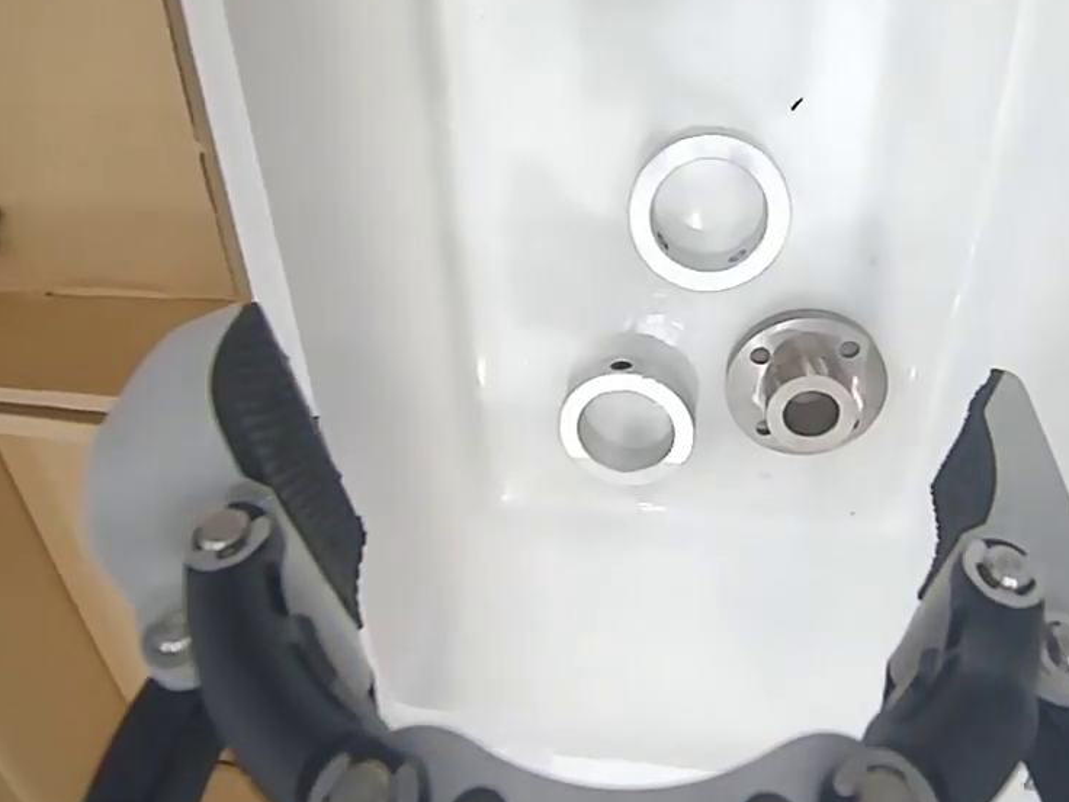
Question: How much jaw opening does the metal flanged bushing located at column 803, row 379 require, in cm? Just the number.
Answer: 5.4

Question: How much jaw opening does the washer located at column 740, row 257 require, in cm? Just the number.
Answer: 4.9

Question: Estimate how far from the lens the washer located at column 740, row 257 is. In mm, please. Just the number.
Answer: 223

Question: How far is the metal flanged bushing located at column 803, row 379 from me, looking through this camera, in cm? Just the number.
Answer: 22.5

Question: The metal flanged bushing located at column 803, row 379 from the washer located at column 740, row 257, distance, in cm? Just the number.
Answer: 4.5

